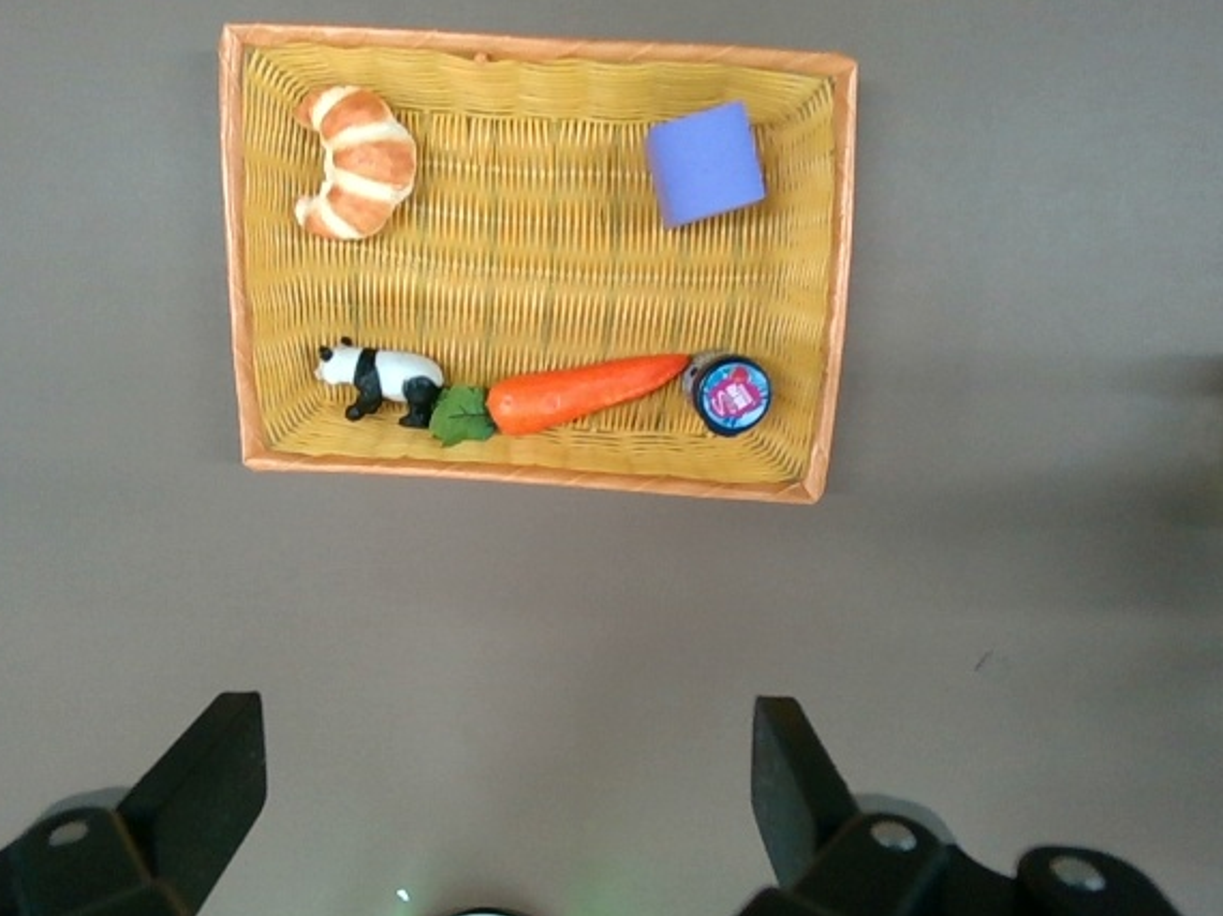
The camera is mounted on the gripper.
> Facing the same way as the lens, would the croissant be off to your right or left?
left
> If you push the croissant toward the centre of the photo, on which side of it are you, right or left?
left
